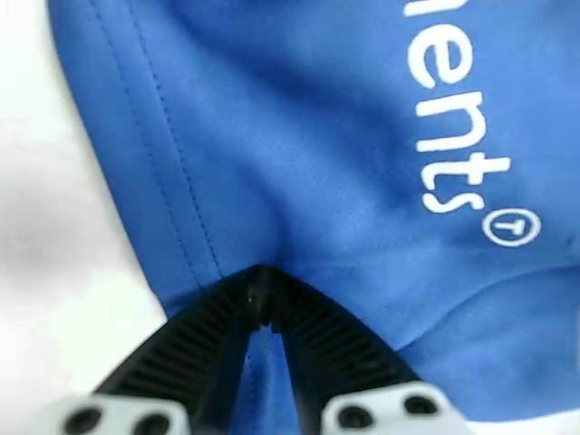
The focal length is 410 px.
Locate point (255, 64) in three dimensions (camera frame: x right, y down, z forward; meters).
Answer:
(-0.008, -0.036, 0.097)

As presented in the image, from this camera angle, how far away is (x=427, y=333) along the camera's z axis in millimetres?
128

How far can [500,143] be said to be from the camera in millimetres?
102

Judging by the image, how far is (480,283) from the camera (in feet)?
0.402

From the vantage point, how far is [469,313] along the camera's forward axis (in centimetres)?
12.6

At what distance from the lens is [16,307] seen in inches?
4.85

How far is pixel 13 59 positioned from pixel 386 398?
11.3 cm

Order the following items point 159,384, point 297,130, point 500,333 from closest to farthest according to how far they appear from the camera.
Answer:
point 159,384 < point 297,130 < point 500,333

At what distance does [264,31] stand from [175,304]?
8.0 centimetres

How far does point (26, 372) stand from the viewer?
132mm

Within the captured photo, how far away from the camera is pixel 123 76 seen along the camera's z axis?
9.8 cm

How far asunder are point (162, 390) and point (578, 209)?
4.36 inches

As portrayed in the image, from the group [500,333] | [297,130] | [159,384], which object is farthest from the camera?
[500,333]

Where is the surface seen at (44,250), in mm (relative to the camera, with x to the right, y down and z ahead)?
(-70, 10, 118)

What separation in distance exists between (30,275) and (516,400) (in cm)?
15.8

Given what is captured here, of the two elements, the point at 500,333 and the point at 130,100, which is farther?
the point at 500,333

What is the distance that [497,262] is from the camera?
0.120m

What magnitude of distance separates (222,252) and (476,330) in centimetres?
8.2

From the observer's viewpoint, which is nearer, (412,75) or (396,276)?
(412,75)

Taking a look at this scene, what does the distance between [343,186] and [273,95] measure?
0.030 metres

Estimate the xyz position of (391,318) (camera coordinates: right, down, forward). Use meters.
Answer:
(0.031, 0.031, 0.125)

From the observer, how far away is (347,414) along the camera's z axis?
0.075 metres

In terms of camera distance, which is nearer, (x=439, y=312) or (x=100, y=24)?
(x=100, y=24)
